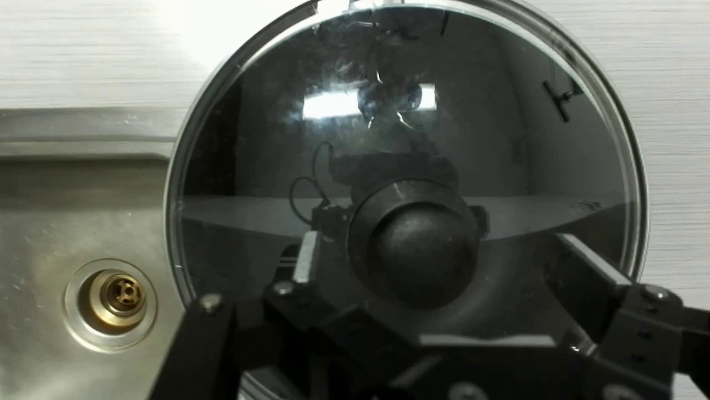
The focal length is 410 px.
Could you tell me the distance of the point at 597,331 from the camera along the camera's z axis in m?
0.129

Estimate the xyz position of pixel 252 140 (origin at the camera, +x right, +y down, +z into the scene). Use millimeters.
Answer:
(-53, -31, 210)

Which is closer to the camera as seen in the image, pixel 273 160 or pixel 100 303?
pixel 273 160

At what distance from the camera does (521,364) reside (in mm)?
91

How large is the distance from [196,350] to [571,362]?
8.4 cm

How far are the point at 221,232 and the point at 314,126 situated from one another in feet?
0.242

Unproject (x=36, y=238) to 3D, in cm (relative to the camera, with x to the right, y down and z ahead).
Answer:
(-38.2, 4.6, 48.9)

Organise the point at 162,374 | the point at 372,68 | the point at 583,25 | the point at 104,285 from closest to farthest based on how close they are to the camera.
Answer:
1. the point at 162,374
2. the point at 372,68
3. the point at 583,25
4. the point at 104,285

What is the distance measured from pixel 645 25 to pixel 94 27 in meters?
0.418

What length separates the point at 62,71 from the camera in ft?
1.007

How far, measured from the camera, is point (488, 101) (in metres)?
0.208

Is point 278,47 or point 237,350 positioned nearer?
point 237,350

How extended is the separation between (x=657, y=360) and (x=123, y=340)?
0.579 metres

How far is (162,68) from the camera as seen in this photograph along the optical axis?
0.307 meters

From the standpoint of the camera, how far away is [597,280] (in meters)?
0.127

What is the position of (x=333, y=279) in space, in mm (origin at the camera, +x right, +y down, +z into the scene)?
(-11, 39, 200)

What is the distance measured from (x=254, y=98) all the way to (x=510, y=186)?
140 millimetres

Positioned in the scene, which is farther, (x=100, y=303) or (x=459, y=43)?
(x=100, y=303)

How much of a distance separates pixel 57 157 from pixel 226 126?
0.198m

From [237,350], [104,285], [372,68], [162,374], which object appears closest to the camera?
[162,374]

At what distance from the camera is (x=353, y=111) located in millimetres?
203

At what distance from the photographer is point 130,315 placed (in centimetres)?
53.1

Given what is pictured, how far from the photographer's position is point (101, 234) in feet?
1.619
